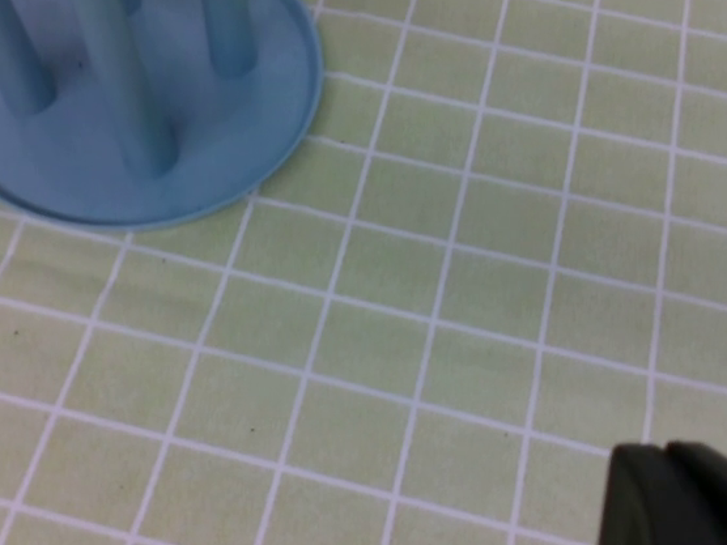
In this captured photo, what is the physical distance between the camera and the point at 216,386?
348 mm

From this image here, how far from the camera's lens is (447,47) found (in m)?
0.436

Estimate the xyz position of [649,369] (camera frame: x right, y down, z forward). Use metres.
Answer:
(0.131, 0.044, 0.367)

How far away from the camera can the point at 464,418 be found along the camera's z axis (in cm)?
35.1

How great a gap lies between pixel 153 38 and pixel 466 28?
17.0 centimetres

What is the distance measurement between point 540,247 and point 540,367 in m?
0.062

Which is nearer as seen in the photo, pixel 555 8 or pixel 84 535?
pixel 84 535

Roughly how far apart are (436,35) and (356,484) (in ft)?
0.813

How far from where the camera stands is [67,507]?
1.054 ft

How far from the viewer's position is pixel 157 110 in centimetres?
36.2

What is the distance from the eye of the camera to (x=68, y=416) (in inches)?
13.09

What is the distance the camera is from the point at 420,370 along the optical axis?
1.176 feet

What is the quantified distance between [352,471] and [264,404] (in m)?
0.048

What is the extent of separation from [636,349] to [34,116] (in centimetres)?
31.2

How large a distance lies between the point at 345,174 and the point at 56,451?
18.6 cm

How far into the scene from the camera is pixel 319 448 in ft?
1.116

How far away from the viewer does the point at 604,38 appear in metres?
0.446

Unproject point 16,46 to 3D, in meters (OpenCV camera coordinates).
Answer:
(-0.159, -0.104, 0.361)

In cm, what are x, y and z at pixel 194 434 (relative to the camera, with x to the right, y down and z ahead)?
(-7.3, 7.0, 33.9)
